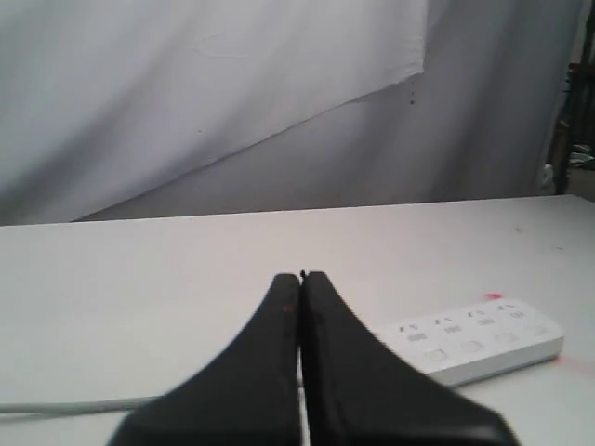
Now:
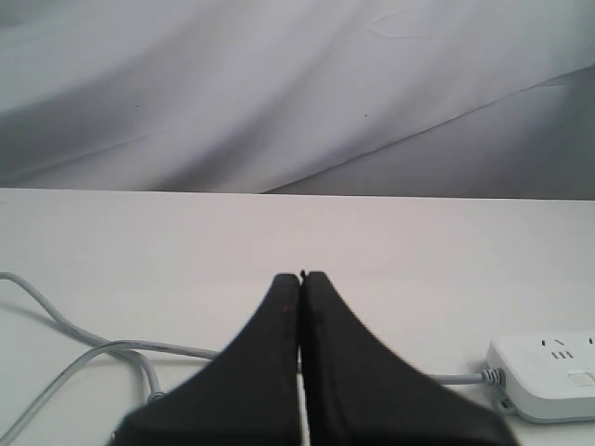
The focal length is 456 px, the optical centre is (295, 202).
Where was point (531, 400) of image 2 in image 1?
hidden
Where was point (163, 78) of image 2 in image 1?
out of view
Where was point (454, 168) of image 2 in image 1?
[286, 178]
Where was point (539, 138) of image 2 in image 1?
[355, 148]
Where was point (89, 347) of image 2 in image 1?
out of view
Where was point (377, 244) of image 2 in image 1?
[212, 258]
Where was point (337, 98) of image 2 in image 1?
[167, 113]
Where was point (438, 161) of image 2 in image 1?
[272, 172]
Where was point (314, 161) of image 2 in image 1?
[148, 178]
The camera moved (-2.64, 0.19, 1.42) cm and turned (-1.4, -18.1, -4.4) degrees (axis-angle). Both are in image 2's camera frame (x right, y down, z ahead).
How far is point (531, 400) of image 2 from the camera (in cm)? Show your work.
Match in image 1: hidden, so can't triangulate
Estimated depth ≈ 32.6 cm
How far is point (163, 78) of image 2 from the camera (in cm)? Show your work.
Match in image 1: out of view, so can't triangulate
Estimated depth ≈ 79.4 cm
